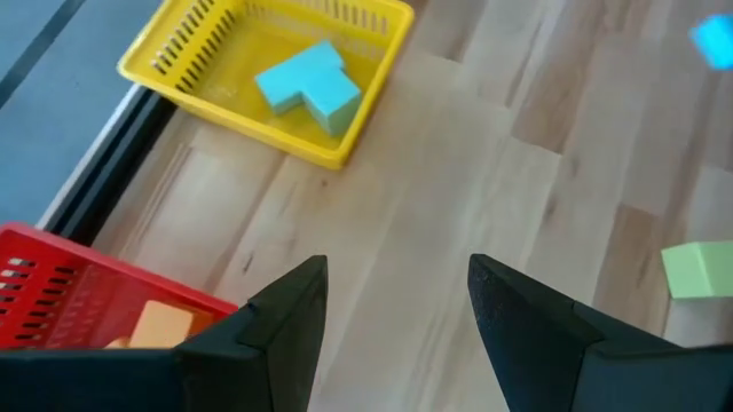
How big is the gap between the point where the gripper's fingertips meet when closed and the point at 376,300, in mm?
131

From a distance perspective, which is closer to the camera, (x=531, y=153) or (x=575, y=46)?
(x=531, y=153)

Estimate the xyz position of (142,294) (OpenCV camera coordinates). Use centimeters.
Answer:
(-14.8, 5.6, 24.0)

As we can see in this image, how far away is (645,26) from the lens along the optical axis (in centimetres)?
28.6

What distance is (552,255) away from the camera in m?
0.24

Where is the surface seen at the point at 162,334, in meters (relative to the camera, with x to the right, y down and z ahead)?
(-0.113, 0.069, 0.201)

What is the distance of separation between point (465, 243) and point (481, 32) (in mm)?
170

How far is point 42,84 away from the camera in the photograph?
3.555 ft

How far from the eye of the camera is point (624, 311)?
0.746ft

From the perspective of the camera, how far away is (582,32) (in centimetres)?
28.7

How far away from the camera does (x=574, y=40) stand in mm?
285

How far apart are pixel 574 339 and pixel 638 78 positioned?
0.971 ft

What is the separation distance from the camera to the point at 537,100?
0.891 ft

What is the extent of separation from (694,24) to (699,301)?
214 millimetres

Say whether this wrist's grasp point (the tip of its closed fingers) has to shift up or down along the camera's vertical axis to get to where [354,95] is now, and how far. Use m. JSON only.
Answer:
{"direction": "up", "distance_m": 0.094}

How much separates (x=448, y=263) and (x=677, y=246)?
0.452 ft

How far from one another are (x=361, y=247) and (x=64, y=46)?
136.7 cm

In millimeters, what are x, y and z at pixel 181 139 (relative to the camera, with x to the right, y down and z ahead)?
(-139, -52, 273)

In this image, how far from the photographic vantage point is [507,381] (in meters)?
0.08

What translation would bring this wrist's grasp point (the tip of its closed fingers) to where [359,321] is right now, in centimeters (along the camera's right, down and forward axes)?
(-1.6, 5.1, 12.2)

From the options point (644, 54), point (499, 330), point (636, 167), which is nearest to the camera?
point (499, 330)

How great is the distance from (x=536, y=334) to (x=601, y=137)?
24.4 cm

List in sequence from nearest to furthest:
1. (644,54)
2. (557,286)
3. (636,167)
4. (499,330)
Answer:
(499,330) → (557,286) → (636,167) → (644,54)

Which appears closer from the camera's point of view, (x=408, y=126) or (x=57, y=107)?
(x=408, y=126)

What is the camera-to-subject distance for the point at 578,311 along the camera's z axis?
7.0 cm

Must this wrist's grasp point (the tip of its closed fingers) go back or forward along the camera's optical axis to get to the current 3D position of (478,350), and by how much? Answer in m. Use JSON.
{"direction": "forward", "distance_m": 0.115}

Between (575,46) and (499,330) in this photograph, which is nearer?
(499,330)
